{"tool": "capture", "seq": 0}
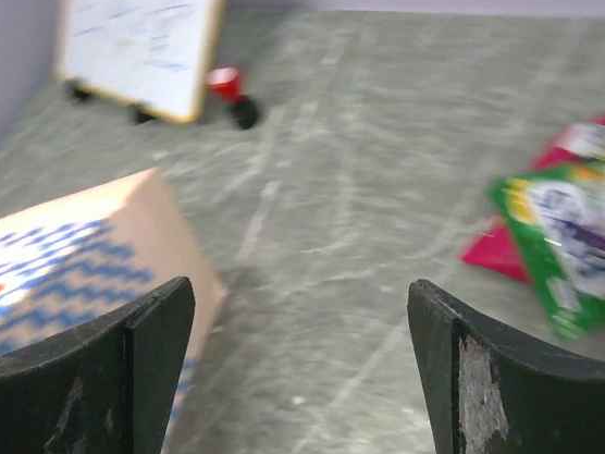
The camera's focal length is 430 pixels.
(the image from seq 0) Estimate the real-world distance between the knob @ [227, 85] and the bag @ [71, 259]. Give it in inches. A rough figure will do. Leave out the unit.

11

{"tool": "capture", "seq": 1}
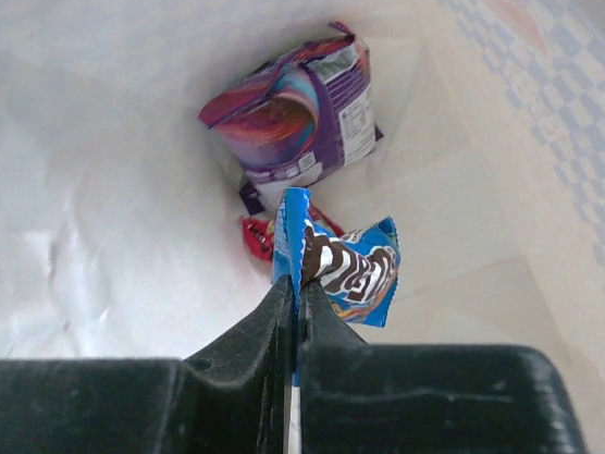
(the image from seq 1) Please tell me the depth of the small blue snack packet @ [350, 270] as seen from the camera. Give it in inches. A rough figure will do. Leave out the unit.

6

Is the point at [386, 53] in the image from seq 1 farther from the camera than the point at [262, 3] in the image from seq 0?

No

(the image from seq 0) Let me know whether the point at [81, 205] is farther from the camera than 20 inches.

No

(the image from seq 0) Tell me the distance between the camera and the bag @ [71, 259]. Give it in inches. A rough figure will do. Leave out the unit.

11

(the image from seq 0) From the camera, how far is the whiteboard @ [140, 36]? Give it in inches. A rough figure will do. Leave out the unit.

23

